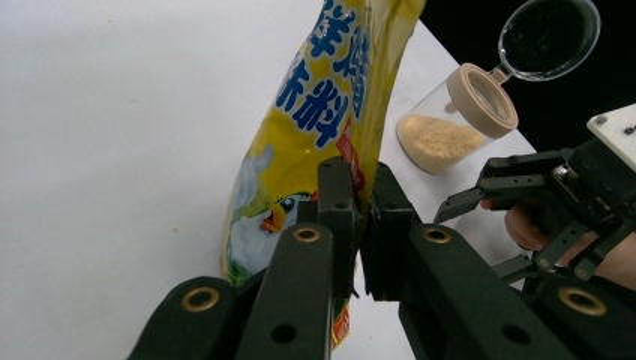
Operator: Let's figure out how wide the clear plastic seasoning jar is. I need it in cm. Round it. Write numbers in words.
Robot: seven centimetres
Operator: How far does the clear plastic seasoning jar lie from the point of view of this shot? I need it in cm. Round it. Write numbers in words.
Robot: twenty-nine centimetres
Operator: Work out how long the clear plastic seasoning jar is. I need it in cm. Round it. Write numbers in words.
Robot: eleven centimetres
